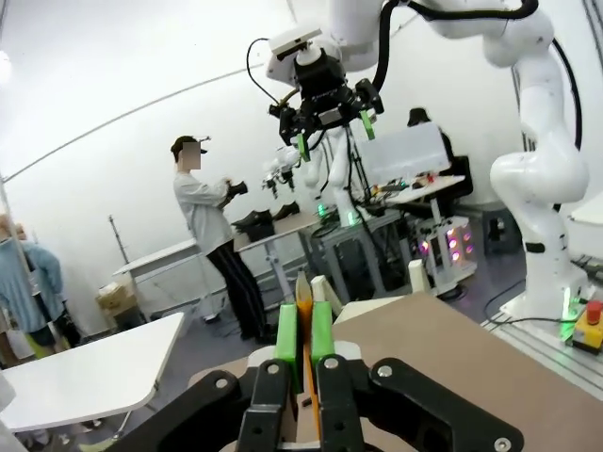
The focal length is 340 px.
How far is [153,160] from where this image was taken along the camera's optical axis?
3.657 metres

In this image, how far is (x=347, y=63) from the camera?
1.923 feet

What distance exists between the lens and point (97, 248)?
3.642m

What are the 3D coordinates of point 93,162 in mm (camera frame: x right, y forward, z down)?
(-2528, 3494, -862)

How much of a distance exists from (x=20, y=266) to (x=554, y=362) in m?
2.843

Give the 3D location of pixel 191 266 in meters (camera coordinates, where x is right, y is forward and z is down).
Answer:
(-1.310, 3.804, 0.378)

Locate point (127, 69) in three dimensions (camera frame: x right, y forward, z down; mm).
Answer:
(-2142, 3411, -1998)

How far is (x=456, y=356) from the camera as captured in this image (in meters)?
0.525

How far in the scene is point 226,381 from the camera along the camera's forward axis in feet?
0.329

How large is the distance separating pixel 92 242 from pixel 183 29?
282.9 cm

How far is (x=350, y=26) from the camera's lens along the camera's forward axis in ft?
1.676

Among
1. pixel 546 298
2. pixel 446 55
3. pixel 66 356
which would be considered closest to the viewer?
pixel 546 298

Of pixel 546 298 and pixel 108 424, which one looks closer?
pixel 546 298

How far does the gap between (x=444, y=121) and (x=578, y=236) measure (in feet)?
10.254

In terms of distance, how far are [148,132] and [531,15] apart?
3942 mm

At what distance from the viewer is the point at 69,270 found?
141.59 inches

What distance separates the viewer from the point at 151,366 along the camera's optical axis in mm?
829

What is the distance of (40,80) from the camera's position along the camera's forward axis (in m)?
3.130

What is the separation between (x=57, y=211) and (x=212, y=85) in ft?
8.116

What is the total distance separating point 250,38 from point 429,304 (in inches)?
158.16

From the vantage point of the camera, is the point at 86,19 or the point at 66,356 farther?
the point at 86,19

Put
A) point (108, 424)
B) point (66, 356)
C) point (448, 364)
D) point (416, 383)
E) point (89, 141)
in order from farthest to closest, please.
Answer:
1. point (89, 141)
2. point (108, 424)
3. point (66, 356)
4. point (448, 364)
5. point (416, 383)

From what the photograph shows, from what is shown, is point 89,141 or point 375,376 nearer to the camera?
point 375,376
